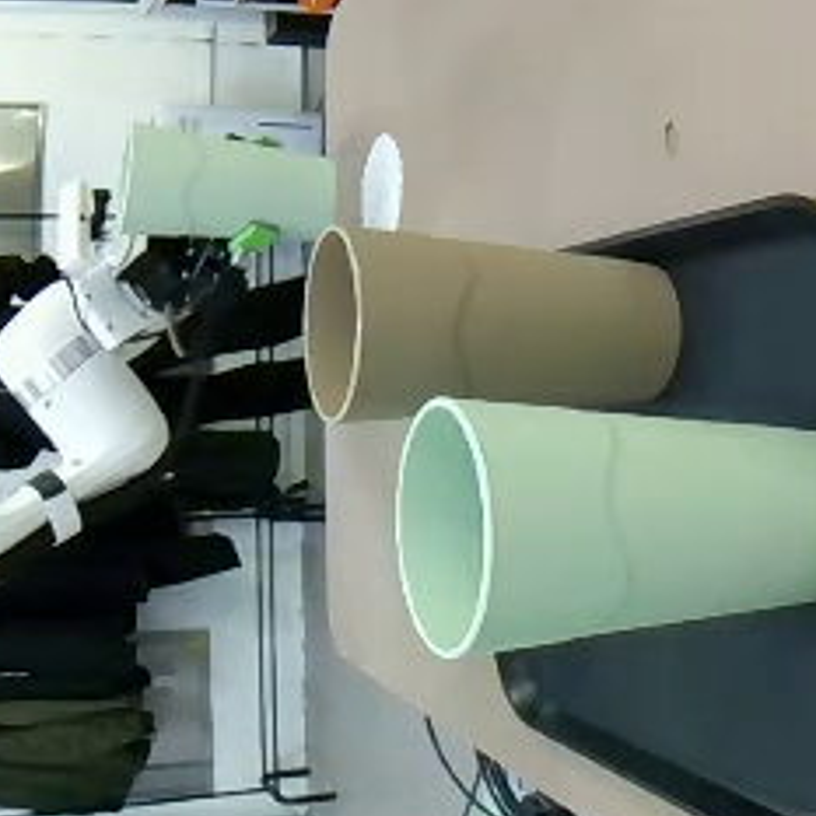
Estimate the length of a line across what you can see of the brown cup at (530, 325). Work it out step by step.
Real size ≈ 16.9 cm
Edge pixels: (306, 325), (677, 325)
Size in the image = 677 - 306 = 371 px
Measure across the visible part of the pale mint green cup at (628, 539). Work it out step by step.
Real size ≈ 7.0 cm
Edge pixels: (628, 418), (628, 628)
Size in the image = 628 - 418 = 210 px
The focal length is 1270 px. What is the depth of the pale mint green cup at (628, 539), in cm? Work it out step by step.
Distance = focal length × real size / size in the image = 1270 × 7.0 / 210 = 42.3 cm
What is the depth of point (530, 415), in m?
0.413
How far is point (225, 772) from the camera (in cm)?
443.9
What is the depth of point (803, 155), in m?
0.478
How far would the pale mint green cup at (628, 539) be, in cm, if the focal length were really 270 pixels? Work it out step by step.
Distance = focal length × real size / size in the image = 270 × 7.0 / 210 = 9.0 cm
